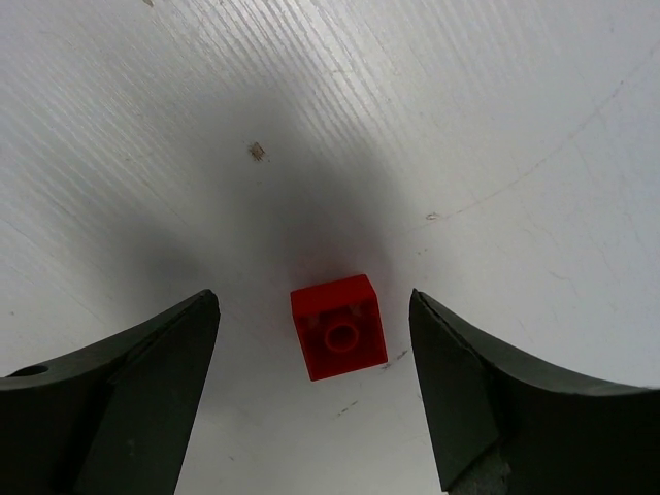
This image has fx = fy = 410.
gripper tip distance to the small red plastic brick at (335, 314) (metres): 0.01
